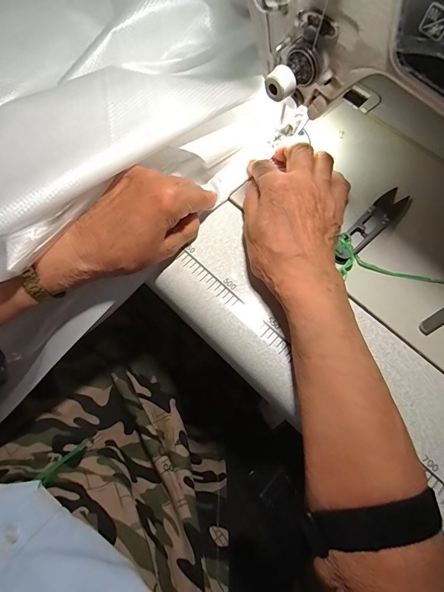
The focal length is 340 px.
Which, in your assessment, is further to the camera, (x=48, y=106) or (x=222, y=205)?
(x=222, y=205)

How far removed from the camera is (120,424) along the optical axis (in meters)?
0.444

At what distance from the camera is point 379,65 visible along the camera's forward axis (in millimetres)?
188

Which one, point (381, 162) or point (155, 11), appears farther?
point (381, 162)

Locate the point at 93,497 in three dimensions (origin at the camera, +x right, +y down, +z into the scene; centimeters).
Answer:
(-12.7, 19.9, 33.7)

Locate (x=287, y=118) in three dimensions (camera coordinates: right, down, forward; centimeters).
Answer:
(6.1, -16.6, 31.9)

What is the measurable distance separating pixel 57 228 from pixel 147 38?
0.624 ft

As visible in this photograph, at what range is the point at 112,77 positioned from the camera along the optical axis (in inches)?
10.56

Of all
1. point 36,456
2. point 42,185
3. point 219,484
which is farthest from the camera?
point 219,484

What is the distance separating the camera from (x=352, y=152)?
0.338 meters

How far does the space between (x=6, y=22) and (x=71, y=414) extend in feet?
1.363

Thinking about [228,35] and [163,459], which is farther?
[163,459]

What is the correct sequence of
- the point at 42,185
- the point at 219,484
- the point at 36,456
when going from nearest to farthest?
1. the point at 42,185
2. the point at 36,456
3. the point at 219,484

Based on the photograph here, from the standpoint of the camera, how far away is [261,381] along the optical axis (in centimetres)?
27.7

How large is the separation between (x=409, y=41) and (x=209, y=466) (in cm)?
48.5

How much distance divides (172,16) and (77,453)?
0.441 metres

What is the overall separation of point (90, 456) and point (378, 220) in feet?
1.259

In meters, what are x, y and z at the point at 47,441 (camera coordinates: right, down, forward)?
(-0.208, 0.173, 0.405)

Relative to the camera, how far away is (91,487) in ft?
1.130

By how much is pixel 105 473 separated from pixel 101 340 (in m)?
0.183

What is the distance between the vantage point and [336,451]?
0.693ft

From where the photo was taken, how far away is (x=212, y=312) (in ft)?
0.940

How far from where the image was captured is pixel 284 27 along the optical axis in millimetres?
212
